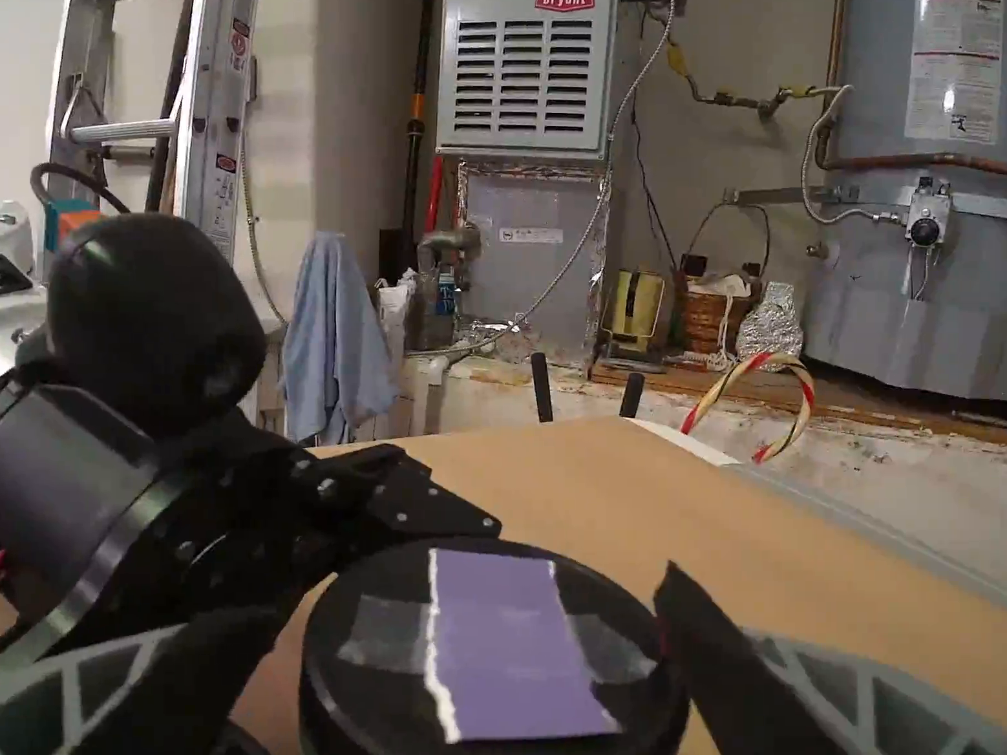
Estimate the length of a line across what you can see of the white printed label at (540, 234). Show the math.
Actual size ≈ 15.2 cm
Endpoints: (498, 234), (563, 235)
Apparent size = √((563 − 498)² + (235 − 234)²) = 65 px
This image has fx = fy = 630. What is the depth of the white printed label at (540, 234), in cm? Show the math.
Distance = focal length × actual size ÷ apparent size = 630 × 15.2 ÷ 65 = 147.3 cm
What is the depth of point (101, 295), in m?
0.118
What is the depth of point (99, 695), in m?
0.076
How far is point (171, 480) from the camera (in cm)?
12.9
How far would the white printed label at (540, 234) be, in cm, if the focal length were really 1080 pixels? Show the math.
Distance = focal length × actual size ÷ apparent size = 1080 × 15.2 ÷ 65 = 252.6 cm
